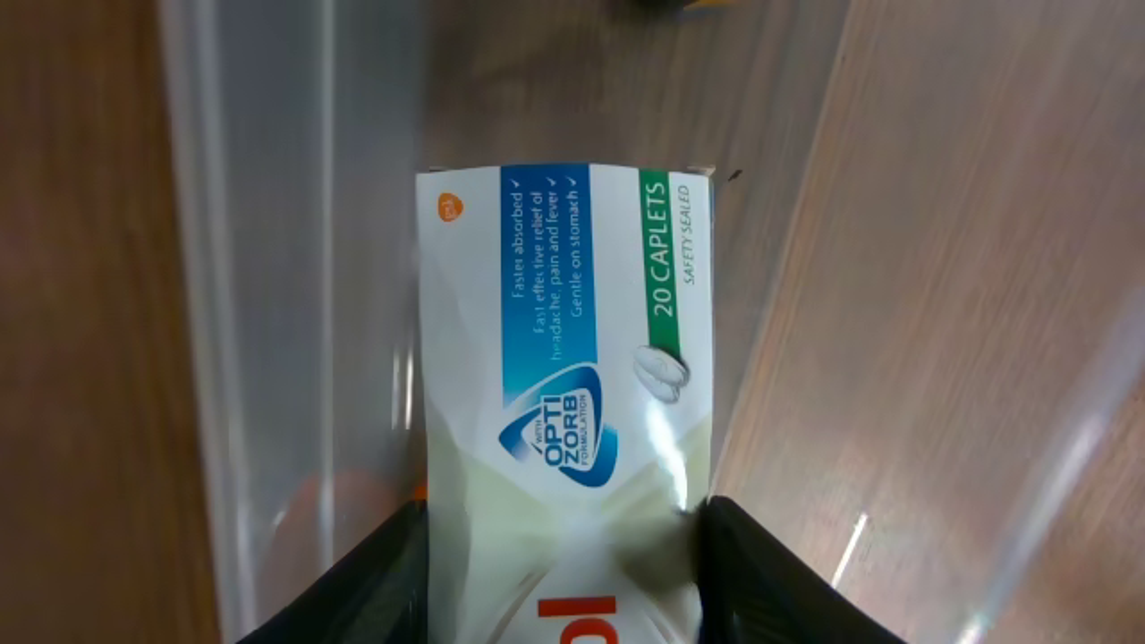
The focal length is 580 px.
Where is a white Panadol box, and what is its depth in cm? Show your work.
Position in the image: (566, 247)
Edge pixels: (426, 404), (711, 404)
Span in pixels = 711 - 426 = 285 px
Physical span ≈ 4.4 cm
Depth = focal length × physical span / span in pixels = 580 × 4.4 / 285 = 9.0 cm
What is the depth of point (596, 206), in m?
0.09
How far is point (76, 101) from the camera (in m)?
0.16
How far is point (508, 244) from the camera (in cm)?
9.3
